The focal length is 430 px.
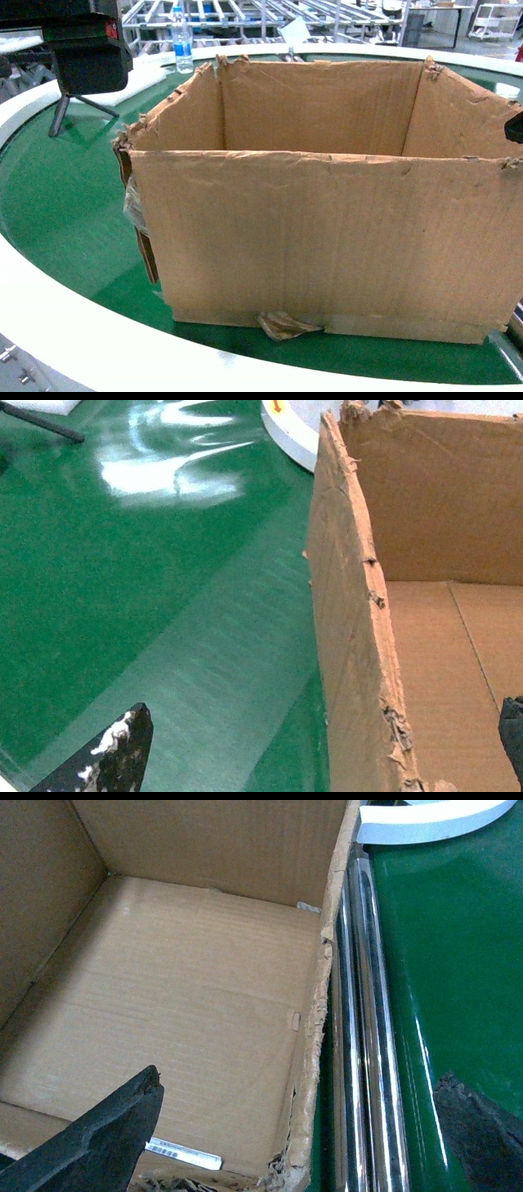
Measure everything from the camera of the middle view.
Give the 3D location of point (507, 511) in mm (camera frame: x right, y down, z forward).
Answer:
(233, -81, 390)

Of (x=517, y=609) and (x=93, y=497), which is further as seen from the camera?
(x=93, y=497)

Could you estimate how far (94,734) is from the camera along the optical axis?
355 millimetres

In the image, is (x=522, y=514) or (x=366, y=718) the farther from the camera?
(x=522, y=514)

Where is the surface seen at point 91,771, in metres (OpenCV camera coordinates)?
(-0.030, 0.032, 0.076)

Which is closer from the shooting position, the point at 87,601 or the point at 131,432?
the point at 87,601

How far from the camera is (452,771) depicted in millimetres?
325

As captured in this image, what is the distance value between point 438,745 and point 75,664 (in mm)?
332

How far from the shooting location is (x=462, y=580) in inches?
18.22

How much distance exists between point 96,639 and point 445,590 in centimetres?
36.8

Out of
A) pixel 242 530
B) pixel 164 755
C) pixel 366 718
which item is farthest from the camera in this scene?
pixel 242 530

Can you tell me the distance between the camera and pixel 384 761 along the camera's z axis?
0.489 feet

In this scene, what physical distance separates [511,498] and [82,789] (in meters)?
0.42

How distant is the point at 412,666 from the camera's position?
0.39 meters

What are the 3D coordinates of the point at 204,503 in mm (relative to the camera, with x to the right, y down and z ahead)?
(-73, -121, 577)

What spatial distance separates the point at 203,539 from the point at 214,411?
340 millimetres

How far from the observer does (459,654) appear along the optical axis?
0.40 meters

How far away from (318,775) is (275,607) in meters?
0.18

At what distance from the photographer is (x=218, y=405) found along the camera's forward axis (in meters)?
0.77

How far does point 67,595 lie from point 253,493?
0.27 metres

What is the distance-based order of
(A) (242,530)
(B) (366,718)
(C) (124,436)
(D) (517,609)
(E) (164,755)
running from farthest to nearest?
1. (C) (124,436)
2. (A) (242,530)
3. (D) (517,609)
4. (E) (164,755)
5. (B) (366,718)

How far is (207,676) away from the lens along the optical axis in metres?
0.39

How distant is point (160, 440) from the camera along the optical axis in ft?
2.25
